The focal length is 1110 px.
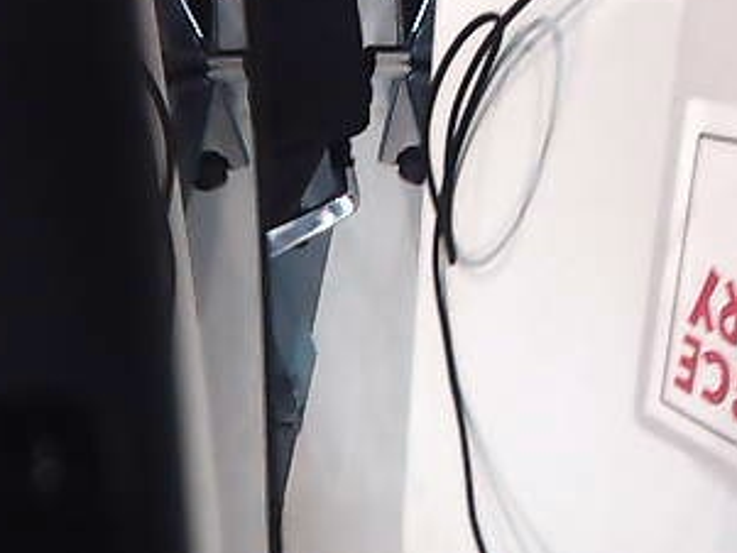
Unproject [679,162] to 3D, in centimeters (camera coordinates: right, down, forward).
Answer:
(8.5, -3.1, 31.2)

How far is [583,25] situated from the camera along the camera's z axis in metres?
0.387

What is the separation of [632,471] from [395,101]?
147.9 centimetres

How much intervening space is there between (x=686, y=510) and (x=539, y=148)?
0.146 meters

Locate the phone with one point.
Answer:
(6, 422)

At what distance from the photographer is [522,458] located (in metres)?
0.430

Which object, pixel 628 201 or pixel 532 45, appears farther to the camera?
pixel 532 45

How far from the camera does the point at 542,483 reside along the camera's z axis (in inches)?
16.35

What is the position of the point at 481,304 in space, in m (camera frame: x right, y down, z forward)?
(0.046, 0.012, 0.462)

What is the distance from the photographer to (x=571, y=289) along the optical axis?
1.291 feet

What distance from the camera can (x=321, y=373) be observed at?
247.2cm

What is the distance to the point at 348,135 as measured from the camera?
1.500 metres

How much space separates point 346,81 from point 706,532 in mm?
1224

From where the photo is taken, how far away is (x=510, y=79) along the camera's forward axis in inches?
17.18

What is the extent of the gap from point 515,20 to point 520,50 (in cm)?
1.2

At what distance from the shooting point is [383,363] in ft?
6.822
